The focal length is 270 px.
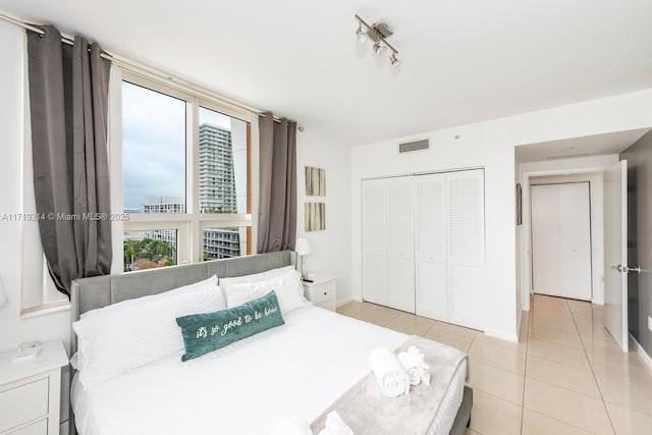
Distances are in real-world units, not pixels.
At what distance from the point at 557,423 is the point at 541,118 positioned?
9.44ft

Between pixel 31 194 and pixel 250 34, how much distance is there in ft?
5.70

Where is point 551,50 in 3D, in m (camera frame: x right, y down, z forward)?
(1.62, -1.20, 1.95)

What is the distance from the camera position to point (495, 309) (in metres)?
3.30

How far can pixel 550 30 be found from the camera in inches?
68.2

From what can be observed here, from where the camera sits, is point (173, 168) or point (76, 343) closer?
point (76, 343)

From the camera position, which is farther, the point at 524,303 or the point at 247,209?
the point at 524,303

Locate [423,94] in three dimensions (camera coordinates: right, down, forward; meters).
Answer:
(0.96, -1.21, 2.67)

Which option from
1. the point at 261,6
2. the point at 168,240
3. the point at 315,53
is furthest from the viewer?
the point at 168,240

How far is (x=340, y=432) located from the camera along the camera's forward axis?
107 cm

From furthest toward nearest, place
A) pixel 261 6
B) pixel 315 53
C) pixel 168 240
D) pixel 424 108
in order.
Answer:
pixel 424 108 → pixel 168 240 → pixel 315 53 → pixel 261 6

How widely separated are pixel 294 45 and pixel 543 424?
126 inches

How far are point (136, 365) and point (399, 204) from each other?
11.6ft

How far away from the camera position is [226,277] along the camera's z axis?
8.52ft

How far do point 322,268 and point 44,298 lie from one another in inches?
114

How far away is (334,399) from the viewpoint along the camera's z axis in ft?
4.69

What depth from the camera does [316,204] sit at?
3.95m

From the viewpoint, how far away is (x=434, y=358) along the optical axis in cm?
184

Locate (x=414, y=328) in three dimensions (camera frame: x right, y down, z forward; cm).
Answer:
(115, 145, 354)

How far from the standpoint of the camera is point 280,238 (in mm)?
3248

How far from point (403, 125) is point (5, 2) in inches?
139

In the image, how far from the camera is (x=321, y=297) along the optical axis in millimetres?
3359

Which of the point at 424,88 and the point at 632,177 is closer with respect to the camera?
the point at 424,88
